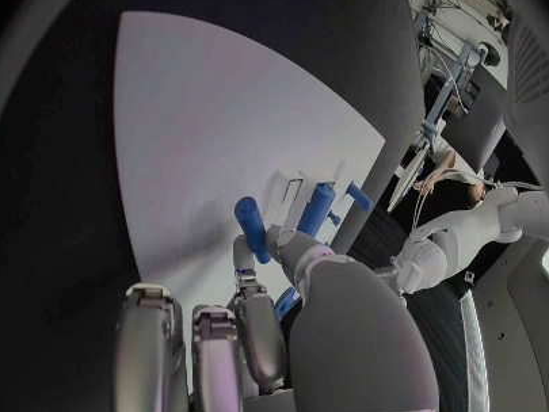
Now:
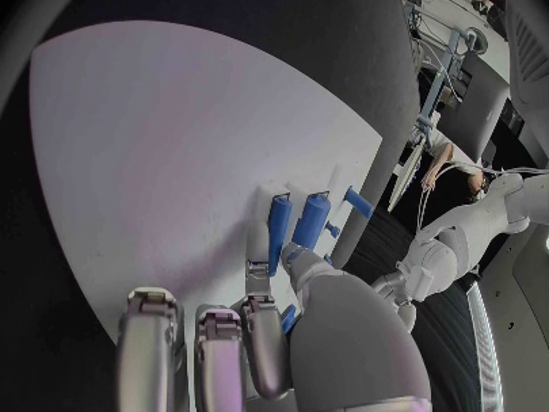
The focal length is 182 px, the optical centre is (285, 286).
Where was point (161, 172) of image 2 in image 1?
[209, 146]
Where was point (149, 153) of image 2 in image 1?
[202, 129]
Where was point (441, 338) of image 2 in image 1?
[430, 340]
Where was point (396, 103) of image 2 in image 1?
[401, 109]
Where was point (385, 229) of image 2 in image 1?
[383, 229]
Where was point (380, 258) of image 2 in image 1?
[375, 255]
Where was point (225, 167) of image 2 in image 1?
[255, 151]
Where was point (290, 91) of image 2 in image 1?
[311, 95]
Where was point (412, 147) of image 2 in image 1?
[416, 151]
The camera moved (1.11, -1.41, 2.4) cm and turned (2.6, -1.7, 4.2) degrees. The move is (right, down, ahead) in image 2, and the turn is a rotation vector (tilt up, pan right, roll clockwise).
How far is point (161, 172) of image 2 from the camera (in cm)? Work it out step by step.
In image 1: (209, 146)
Lens distortion: too large to triangulate
Estimated depth ≈ 6.4 cm
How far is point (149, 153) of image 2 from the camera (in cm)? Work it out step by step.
In image 1: (202, 129)
Lens distortion: too large to triangulate
Estimated depth ≈ 5.5 cm
